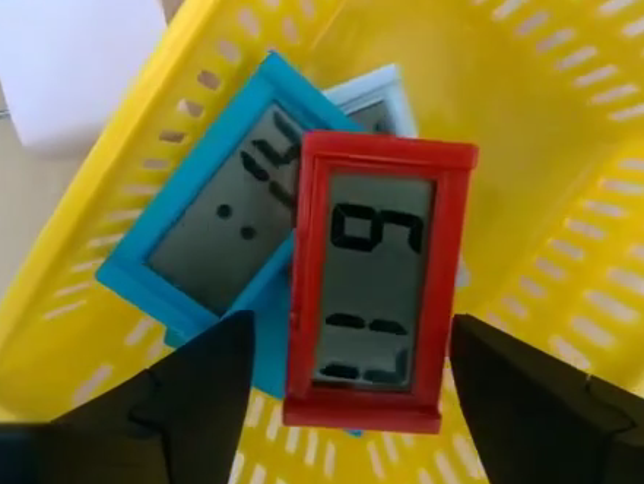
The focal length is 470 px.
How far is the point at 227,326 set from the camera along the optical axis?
0.310 feet

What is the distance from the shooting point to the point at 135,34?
0.355 ft

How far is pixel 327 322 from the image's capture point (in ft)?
0.329

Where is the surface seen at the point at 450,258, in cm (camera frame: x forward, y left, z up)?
(9.9, -2.6, -0.3)

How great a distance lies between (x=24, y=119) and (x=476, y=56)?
0.390ft

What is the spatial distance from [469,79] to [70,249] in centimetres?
11.1

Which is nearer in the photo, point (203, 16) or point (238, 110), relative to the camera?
point (203, 16)

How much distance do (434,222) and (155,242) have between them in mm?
61

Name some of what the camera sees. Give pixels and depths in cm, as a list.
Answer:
- white block [70, 62]: 10.9 cm
- yellow tray [595, 174]: 13.8 cm
- grey display [374, 281]: 9.8 cm

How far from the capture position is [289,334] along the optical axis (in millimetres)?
101

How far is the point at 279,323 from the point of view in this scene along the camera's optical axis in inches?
4.56

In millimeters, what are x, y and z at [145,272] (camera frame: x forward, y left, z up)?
(105, 40, -7)

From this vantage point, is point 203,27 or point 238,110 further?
point 238,110

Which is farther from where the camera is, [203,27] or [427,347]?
[427,347]

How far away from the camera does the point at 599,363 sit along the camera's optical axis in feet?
0.342

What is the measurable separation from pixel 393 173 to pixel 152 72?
0.158 ft

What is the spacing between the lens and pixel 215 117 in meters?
0.109

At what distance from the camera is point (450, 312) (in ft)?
0.329
